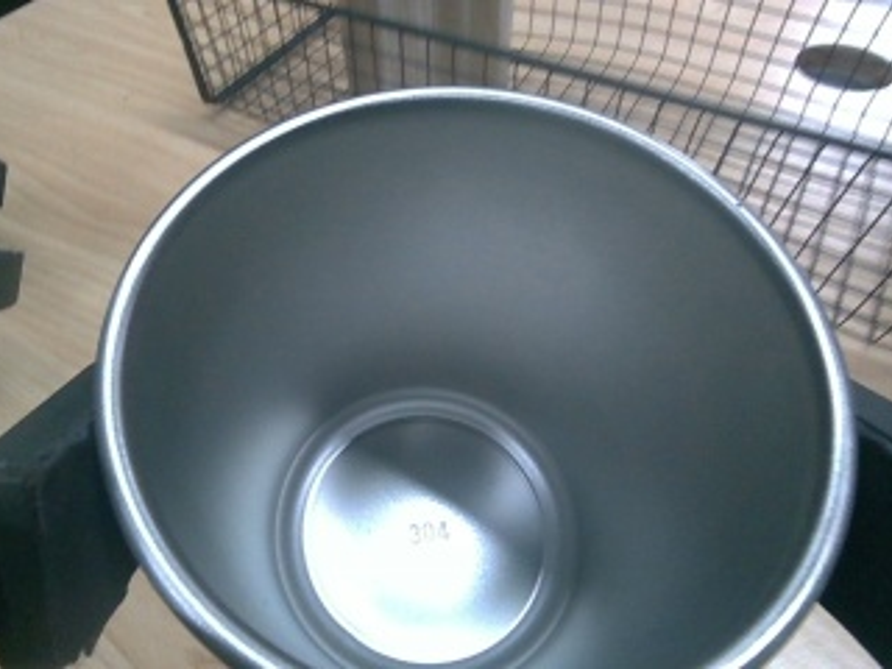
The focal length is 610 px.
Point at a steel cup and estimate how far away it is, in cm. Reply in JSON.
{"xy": [475, 388], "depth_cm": 11.2}
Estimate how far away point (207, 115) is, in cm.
36.0
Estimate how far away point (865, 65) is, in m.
0.339
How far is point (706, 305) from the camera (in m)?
0.081
